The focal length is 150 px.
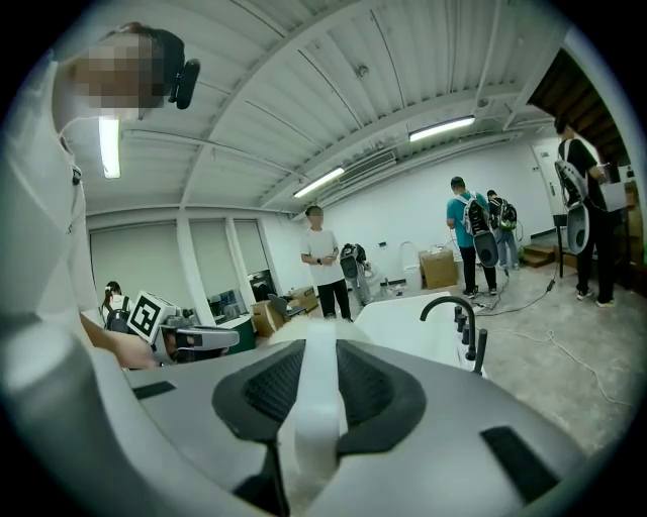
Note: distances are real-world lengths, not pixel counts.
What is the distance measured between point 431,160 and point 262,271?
4.474 m

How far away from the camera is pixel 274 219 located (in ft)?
12.362

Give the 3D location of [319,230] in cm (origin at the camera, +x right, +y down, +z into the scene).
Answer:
(-3.9, -44.4, 184.0)

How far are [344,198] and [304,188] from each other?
1.412m

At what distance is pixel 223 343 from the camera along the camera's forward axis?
212 millimetres

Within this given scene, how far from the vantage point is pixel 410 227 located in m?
3.125

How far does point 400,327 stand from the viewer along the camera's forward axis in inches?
46.17

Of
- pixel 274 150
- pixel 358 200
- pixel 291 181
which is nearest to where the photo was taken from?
pixel 274 150

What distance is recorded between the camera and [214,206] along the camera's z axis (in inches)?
94.17

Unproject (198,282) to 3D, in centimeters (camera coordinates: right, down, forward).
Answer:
(-207.3, 25.2, 214.1)

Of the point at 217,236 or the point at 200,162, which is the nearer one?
the point at 200,162

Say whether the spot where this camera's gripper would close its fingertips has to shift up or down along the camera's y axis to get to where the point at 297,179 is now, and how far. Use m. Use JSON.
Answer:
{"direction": "up", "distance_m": 1.660}

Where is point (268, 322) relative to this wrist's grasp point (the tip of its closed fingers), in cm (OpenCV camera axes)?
(-92.4, 89.4, 234.2)

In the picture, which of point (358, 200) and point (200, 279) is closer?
point (200, 279)

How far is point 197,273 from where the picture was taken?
2150mm

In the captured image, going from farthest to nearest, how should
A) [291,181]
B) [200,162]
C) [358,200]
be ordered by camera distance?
[358,200], [291,181], [200,162]

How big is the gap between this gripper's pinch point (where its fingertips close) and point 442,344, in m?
1.177

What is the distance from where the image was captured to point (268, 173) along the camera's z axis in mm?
2390

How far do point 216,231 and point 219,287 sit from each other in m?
1.109

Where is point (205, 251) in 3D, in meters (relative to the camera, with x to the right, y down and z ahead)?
(-2.188, -0.284, 2.447)

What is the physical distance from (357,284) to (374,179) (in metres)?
2.283

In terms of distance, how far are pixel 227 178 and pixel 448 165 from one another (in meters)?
4.367

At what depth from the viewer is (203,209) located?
7.778ft

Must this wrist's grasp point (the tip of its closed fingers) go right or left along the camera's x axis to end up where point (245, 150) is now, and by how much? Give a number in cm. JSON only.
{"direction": "left", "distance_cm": 108.7}

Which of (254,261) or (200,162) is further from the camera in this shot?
(254,261)

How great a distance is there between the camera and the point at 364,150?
2459 millimetres

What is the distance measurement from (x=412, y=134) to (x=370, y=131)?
653 millimetres
